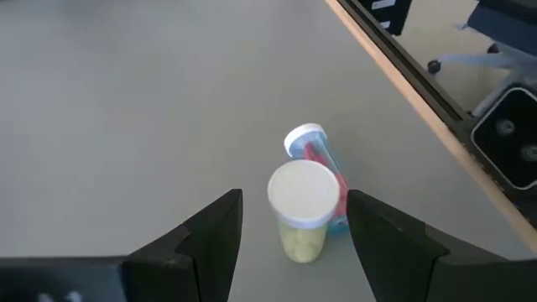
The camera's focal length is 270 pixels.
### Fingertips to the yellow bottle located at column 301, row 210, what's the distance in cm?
1.3 centimetres

